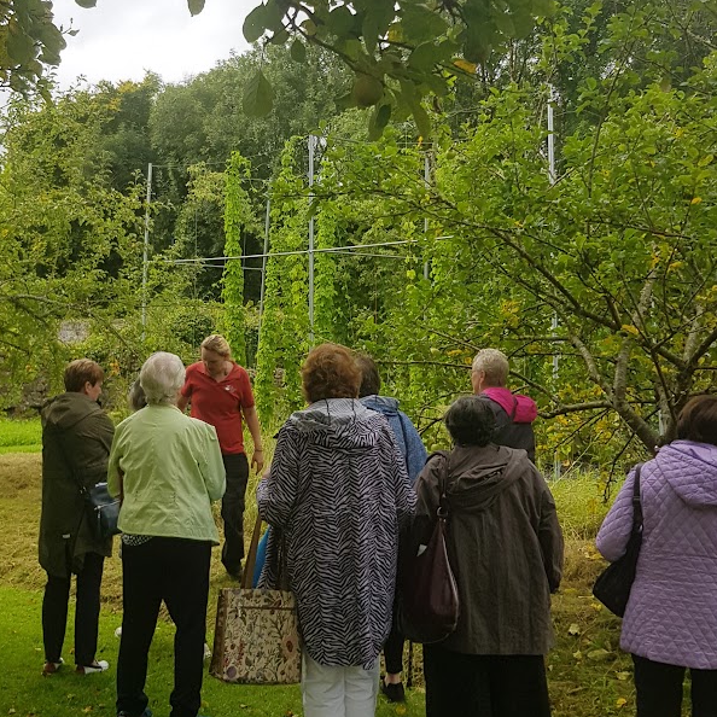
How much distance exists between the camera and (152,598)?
4.34 metres

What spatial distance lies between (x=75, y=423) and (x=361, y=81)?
10.6ft

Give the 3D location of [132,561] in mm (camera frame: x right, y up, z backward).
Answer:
(-1082, -969, -4311)

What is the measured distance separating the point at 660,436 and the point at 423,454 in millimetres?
2143

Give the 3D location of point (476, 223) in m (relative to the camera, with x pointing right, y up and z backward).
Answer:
(0.72, 0.83, -5.55)

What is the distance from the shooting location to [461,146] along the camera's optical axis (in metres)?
6.46

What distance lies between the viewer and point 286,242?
59.5 feet

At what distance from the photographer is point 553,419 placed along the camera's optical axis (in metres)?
6.65

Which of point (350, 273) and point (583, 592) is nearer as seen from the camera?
point (583, 592)

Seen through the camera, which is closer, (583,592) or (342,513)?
(342,513)

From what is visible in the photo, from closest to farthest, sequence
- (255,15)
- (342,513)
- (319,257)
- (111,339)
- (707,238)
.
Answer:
(255,15)
(342,513)
(707,238)
(111,339)
(319,257)

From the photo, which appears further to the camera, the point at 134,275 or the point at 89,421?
the point at 134,275

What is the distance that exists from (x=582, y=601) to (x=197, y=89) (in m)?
30.7

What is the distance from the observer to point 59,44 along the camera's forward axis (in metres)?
3.17

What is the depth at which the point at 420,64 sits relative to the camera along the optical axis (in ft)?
7.83

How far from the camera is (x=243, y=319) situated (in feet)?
61.3

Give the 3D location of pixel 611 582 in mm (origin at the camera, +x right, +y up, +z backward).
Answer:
(948, -839, -3561)

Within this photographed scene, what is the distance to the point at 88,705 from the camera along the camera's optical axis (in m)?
4.85

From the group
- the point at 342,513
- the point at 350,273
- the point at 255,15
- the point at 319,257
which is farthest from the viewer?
the point at 350,273

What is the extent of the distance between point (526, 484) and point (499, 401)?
87 centimetres

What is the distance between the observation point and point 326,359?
12.9 ft

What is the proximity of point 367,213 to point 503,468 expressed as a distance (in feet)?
9.90

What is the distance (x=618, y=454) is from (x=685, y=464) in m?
3.06
